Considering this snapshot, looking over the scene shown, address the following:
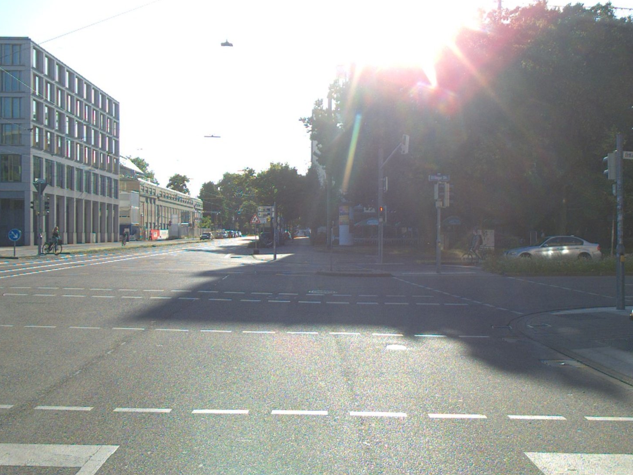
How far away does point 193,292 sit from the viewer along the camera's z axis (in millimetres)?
17785

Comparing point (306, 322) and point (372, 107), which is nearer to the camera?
point (306, 322)

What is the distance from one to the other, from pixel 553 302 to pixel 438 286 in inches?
180

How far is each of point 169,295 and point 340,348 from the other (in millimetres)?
8301

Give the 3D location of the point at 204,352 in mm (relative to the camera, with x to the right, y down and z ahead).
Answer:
(-1487, 1460, 9368)

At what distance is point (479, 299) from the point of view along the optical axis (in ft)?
56.0

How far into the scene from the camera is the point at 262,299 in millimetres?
16653

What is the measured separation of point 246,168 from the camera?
7888 cm

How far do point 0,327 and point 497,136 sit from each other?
34.9 meters

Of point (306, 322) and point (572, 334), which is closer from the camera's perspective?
point (572, 334)

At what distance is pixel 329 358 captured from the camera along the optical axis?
908 cm

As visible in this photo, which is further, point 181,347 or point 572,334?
point 572,334

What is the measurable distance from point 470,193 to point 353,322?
33152 millimetres

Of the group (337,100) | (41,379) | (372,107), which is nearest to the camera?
(41,379)

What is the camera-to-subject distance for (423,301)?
54.9 ft

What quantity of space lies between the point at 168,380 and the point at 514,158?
39768 mm

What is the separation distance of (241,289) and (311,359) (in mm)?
10186

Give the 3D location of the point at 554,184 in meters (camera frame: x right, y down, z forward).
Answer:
(16.88, -3.61, 49.32)

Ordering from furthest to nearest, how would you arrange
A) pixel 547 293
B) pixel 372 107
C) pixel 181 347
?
pixel 372 107 → pixel 547 293 → pixel 181 347

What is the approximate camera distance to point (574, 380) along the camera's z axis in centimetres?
787

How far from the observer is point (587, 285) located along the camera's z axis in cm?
2074

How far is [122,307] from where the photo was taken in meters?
14.3

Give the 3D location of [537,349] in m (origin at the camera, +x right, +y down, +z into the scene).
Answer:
(3.15, 1.53, 9.96)
